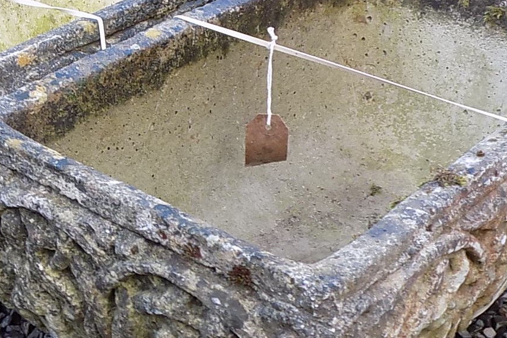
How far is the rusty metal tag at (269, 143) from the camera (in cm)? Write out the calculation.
Edges: (264, 113), (264, 164)
Real span ~ 11.7 cm
Span in pixels = 164 - 113 = 51 px
Focal length ~ 900 px
Depth = focal length * real span / span in pixels = 900 * 11.7 / 51 = 206.5 cm
